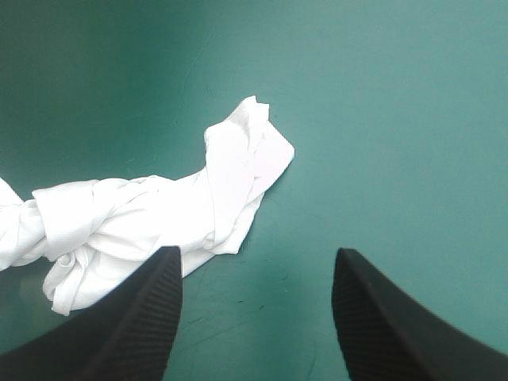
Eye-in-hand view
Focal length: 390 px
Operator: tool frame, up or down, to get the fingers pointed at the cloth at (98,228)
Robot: down
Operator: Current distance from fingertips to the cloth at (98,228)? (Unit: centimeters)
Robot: 25.4 cm
